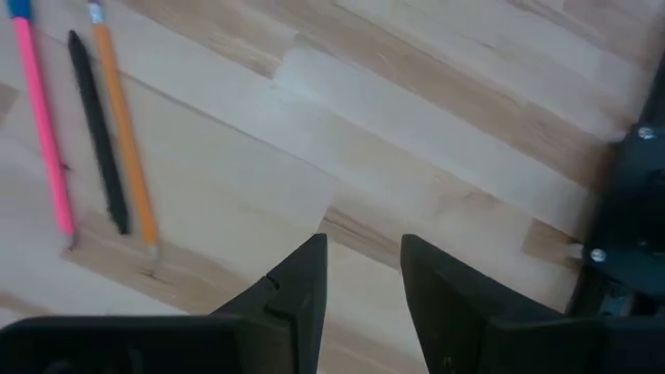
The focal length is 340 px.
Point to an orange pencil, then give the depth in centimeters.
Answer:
[123, 136], 23.5 centimeters

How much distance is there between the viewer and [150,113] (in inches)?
9.47

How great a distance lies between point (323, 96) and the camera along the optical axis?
25.9cm

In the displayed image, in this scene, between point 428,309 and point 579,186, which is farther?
point 579,186

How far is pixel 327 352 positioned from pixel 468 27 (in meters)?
0.283

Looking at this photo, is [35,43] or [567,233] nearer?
[35,43]

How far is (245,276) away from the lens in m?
0.245

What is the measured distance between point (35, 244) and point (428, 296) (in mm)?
268

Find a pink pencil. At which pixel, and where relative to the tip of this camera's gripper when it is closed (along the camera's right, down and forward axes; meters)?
[42,125], offset (-0.209, -0.062, 0.118)

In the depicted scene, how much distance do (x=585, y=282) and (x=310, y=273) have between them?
293mm

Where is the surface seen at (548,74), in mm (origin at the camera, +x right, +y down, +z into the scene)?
(185, -99, 287)

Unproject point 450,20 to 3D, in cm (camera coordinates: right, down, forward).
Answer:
(9.7, -14.0, 27.6)

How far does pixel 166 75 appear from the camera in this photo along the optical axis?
0.798 ft

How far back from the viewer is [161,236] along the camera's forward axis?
0.781 feet

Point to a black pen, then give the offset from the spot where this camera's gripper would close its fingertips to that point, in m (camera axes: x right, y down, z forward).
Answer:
(99, 136), offset (-0.174, -0.055, 0.124)

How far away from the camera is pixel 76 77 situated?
0.767 feet

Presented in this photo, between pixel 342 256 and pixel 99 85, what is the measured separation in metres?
0.214

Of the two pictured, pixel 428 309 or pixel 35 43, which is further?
pixel 35 43

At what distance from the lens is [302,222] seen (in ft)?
0.828

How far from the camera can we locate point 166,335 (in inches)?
1.37
